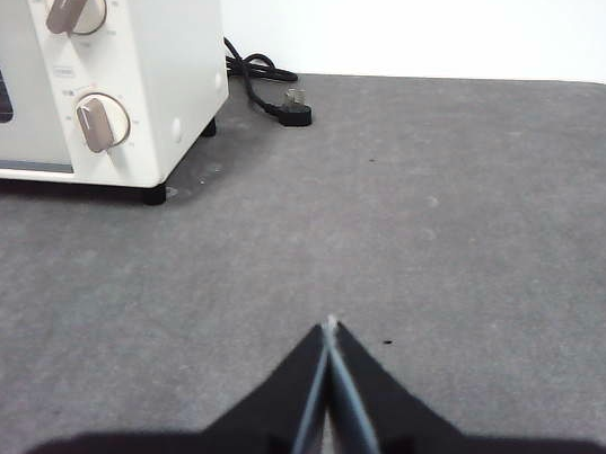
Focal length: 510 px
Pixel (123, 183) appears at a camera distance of 0.382 meters.
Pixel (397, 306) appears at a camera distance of 0.312 meters.
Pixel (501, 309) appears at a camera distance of 0.310 meters.
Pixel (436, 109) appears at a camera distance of 0.606 meters.
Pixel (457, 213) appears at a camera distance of 0.406 meters.
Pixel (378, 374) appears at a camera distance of 0.099 meters.
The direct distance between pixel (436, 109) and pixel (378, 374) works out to 0.555 meters.
